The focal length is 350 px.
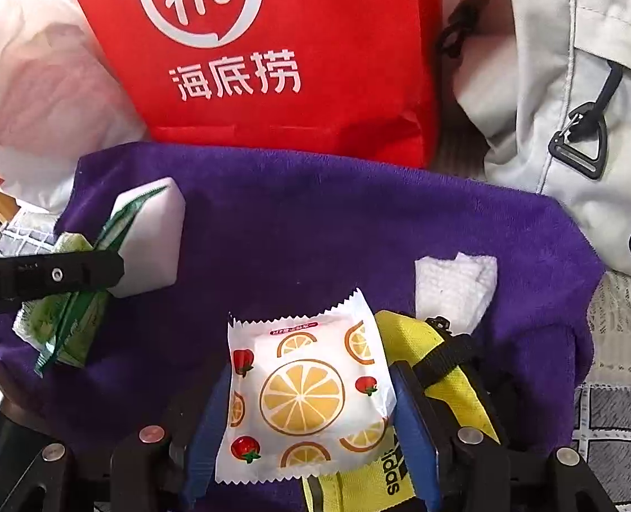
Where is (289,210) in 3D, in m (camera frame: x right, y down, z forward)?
(-0.017, -0.029, 0.221)

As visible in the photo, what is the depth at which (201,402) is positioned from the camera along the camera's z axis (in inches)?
3.19

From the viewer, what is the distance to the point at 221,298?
0.195m

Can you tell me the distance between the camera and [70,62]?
218mm

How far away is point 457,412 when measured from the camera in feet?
0.311

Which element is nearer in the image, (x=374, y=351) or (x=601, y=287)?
(x=374, y=351)

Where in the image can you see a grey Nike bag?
(614, 122)

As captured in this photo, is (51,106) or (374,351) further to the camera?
(51,106)

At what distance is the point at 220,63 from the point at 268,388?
0.181 meters

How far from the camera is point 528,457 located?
6.4 centimetres

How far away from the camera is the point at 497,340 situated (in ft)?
0.469

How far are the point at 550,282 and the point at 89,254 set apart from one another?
22.6 centimetres

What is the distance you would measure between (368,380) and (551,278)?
0.103m

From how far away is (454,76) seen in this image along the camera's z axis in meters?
0.179

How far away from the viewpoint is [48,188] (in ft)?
0.831

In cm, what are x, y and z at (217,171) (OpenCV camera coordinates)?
(-6.9, -6.1, 23.6)

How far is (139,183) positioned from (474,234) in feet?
0.820

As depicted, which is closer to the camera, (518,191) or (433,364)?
(433,364)
